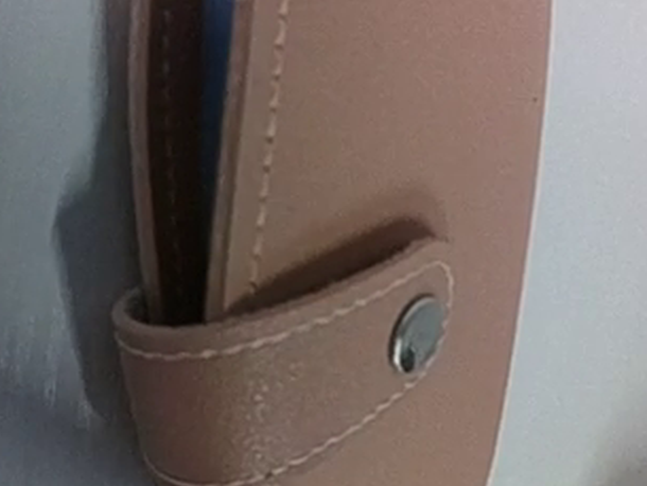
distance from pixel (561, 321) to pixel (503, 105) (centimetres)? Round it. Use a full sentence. The estimated distance from pixel (503, 105) to pixel (561, 321) is 10 cm.
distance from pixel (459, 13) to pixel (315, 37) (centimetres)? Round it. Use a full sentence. The estimated distance from pixel (315, 37) to pixel (459, 13) is 3 cm.
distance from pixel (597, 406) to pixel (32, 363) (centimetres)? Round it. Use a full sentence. The estimated distance from pixel (32, 363) to pixel (597, 406) is 20 cm.
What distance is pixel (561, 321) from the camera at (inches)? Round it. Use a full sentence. Along the camera's viewing axis, pixel (561, 321) is 8 in out.
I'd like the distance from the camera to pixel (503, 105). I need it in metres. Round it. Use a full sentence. The z-distance from the camera to pixel (503, 105) is 0.11 m.
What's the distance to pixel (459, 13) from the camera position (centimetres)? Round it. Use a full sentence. The z-distance from the camera to pixel (459, 13) is 9 cm.
